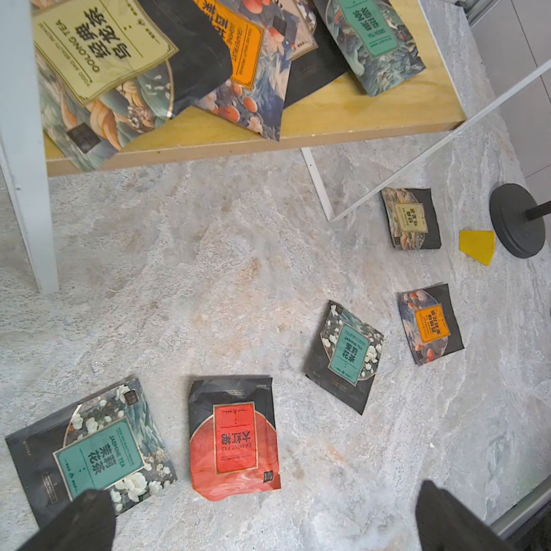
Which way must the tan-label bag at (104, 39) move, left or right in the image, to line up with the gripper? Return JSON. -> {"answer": "right"}
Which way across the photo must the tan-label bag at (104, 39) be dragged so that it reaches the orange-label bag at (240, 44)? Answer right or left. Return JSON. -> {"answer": "right"}
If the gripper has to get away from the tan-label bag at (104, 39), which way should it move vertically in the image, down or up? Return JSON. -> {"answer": "down"}
